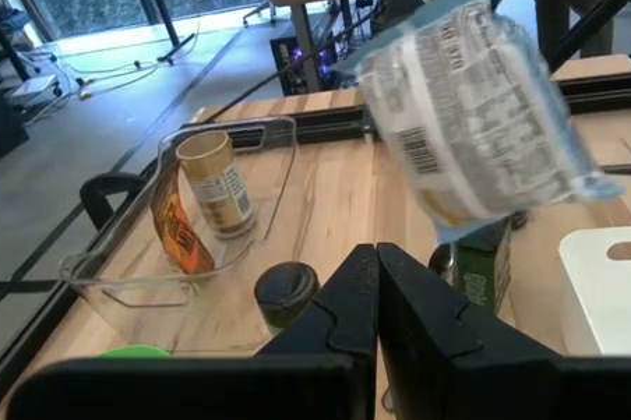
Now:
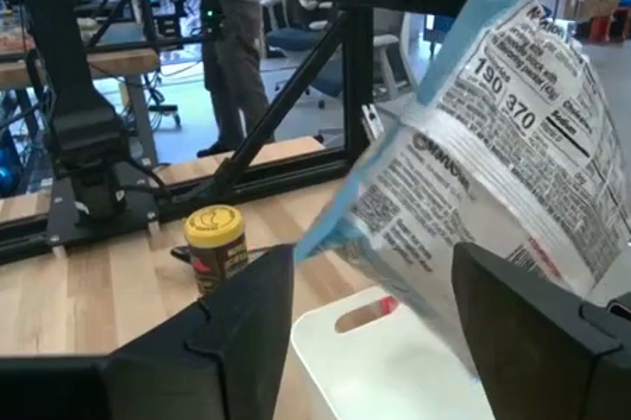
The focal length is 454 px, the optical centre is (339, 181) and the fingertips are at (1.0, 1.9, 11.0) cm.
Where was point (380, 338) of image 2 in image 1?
out of view
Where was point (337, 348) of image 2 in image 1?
[604, 271]
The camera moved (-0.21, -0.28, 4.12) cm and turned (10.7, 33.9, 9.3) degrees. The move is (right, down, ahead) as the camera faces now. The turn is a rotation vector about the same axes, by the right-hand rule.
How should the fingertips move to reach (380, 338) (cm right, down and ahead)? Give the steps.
Match in image 1: out of view, so can't triangulate
Depth ≈ 35.3 cm
Right of the camera = (x - centre x) × depth / focal length = (380 - 339) × 35.3 / 454 = 3.2 cm
Down from the camera = (y - centre y) × depth / focal length = (338 - 181) × 35.3 / 454 = 12.2 cm
Offset = (right, down, depth) - fingertips = (3.2, 12.2, 35.3) - (1.0, 1.9, 11.0) = (2.2, 10.3, 24.3) cm
Between the fingers? no
